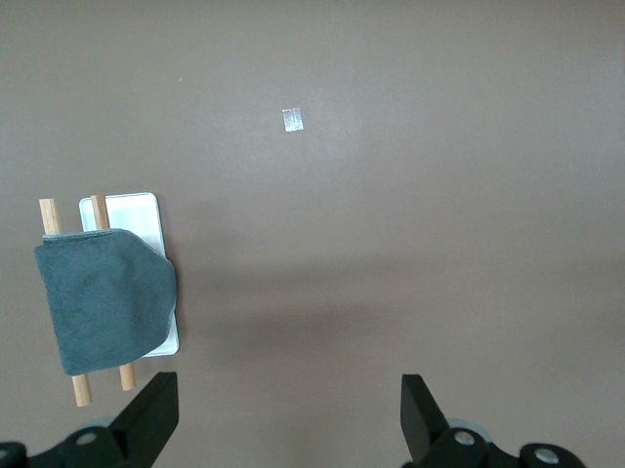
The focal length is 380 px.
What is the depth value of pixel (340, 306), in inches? About 22.3 inches.
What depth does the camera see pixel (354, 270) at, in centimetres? About 56.1 centimetres.
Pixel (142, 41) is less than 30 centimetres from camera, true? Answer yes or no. No.
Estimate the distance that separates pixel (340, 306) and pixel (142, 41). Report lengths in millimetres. About 464 millimetres.
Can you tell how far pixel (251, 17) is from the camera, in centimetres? About 51.2 centimetres.
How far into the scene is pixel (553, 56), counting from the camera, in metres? About 0.532 metres.
